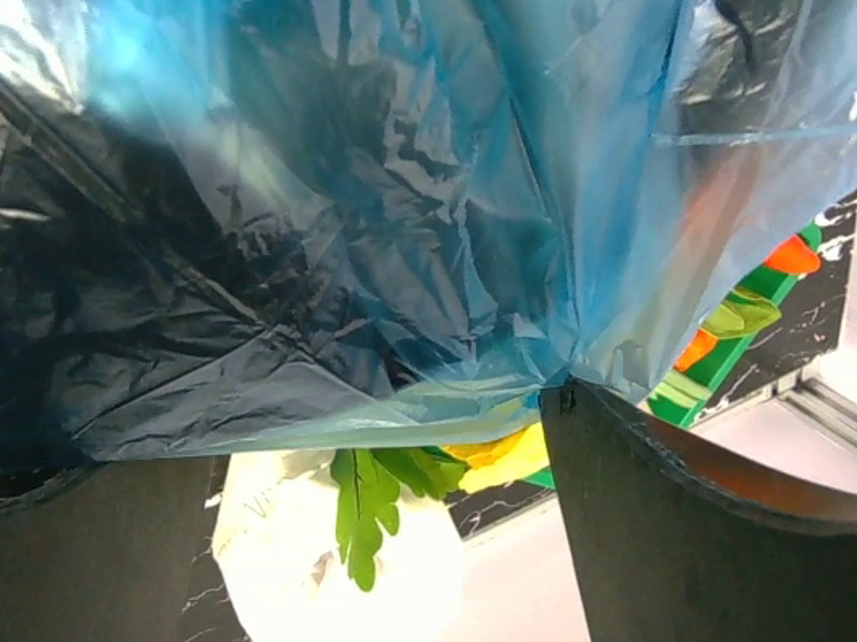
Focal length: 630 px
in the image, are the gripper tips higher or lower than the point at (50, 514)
The gripper tips are higher in the image.
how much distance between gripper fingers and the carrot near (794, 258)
Close to 38 centimetres.
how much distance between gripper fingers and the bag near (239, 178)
Close to 8 centimetres.
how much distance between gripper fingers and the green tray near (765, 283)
Close to 39 centimetres.
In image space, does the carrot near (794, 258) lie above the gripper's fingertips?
Yes.
